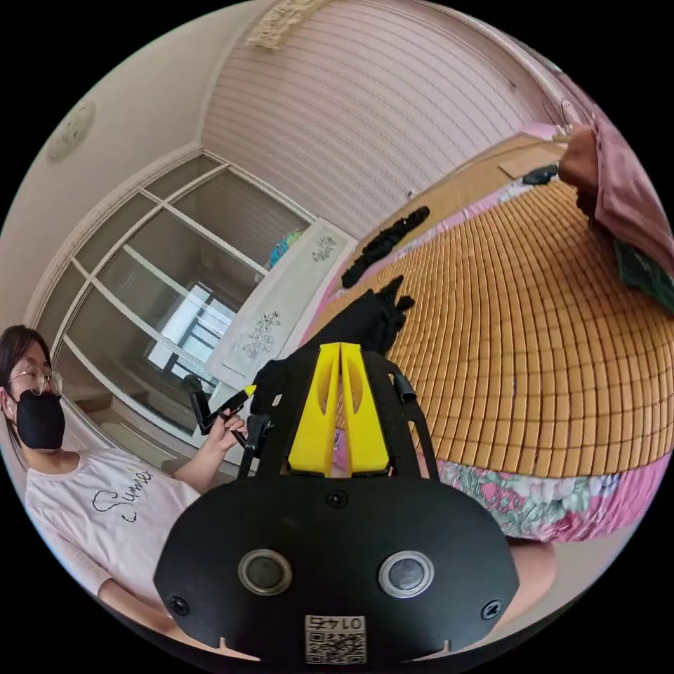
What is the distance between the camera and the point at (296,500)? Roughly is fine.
I'd say 43 mm.
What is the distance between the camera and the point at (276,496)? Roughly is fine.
I'd say 43 mm.
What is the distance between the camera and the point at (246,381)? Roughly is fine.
I'd say 1389 mm.
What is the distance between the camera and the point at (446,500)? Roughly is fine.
I'd say 40 mm.
